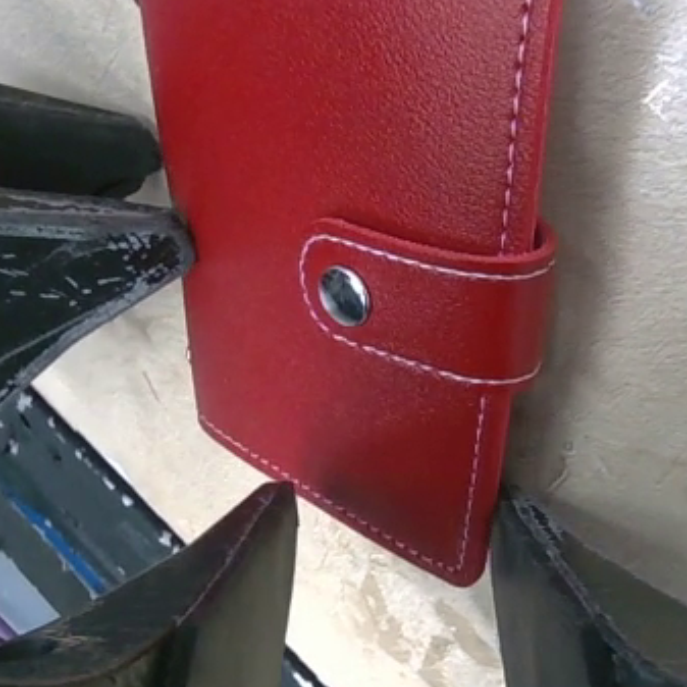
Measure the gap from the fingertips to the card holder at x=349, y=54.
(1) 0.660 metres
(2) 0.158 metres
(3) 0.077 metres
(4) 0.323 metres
(3) 0.077 metres
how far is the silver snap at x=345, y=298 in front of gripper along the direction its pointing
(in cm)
1.4 centimetres
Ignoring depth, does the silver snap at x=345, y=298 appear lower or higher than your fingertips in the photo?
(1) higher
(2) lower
(1) higher
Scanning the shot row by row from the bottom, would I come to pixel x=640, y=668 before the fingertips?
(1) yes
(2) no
(1) yes
